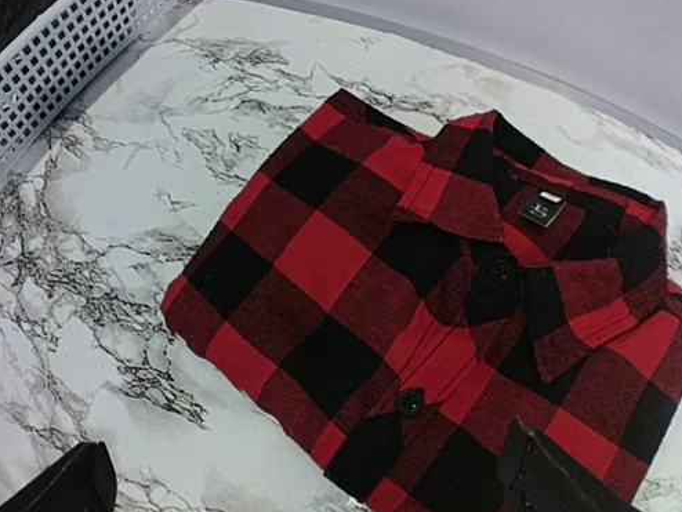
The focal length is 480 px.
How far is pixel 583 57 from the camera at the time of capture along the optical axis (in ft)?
1.023

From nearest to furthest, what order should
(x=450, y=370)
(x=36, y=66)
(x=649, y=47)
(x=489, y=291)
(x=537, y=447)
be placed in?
(x=537, y=447) → (x=450, y=370) → (x=489, y=291) → (x=649, y=47) → (x=36, y=66)

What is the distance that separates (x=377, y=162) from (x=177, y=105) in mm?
192

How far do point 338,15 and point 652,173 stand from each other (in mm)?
291

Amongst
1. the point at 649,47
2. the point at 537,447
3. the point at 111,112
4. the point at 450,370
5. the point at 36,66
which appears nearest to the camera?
the point at 537,447

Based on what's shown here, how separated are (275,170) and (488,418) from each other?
0.178m

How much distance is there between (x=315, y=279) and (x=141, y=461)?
5.81 inches

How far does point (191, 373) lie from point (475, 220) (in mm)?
180

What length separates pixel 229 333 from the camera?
234 millimetres

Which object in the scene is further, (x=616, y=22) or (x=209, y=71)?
(x=209, y=71)

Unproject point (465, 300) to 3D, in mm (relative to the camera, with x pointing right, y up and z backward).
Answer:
(63, -22, -235)

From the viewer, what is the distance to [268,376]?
223mm

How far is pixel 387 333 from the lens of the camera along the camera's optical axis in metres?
0.221

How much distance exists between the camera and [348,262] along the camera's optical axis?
0.240 metres

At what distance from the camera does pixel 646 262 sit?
21.8cm

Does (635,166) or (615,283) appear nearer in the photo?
(615,283)

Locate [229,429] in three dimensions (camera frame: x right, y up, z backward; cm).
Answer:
(-6.0, -9.7, -24.6)

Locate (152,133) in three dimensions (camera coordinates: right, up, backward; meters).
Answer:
(-0.148, 0.097, -0.346)

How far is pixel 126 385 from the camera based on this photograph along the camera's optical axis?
262 millimetres

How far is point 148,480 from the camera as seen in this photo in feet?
0.772

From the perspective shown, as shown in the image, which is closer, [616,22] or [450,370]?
[450,370]

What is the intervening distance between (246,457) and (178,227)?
0.156m

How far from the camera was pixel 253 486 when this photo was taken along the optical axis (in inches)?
9.12
